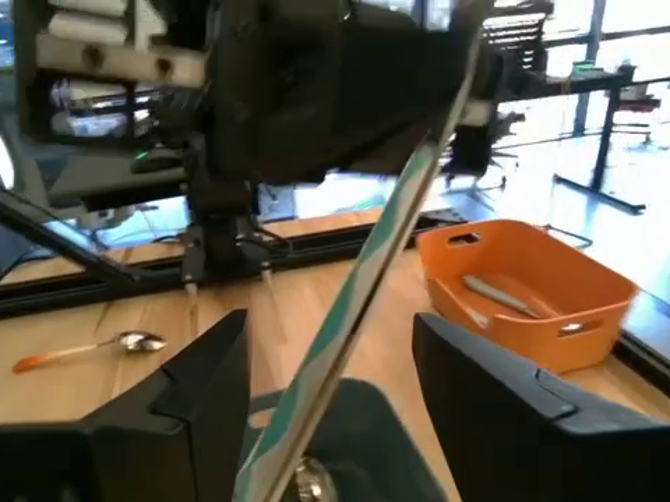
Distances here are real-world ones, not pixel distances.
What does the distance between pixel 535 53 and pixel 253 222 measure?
6.727ft

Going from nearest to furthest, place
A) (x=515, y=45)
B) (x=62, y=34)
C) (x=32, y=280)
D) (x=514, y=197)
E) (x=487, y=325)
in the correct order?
(x=62, y=34)
(x=487, y=325)
(x=32, y=280)
(x=515, y=45)
(x=514, y=197)

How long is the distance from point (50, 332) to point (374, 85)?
1.918 feet

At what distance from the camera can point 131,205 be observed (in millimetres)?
939

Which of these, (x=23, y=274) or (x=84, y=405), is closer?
(x=84, y=405)

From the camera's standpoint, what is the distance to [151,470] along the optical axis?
4.5cm

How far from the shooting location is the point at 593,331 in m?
0.413

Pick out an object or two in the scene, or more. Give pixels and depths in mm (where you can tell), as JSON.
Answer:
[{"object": "orange-handled spoon", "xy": [92, 347], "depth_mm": 510}, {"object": "light blue handle", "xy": [334, 335]}]

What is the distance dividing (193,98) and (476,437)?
0.128 meters

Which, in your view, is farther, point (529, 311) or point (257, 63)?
point (529, 311)

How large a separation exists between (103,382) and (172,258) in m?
0.253

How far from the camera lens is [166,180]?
3.075 feet

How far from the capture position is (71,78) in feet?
0.438

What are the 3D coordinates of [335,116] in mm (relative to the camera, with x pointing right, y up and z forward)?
(0, 36, 122)

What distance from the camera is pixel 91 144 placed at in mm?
145

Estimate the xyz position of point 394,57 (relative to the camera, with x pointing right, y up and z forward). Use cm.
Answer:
(1.4, 4.8, 11.4)

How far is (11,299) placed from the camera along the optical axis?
599mm

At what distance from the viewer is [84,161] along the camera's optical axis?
107.3cm
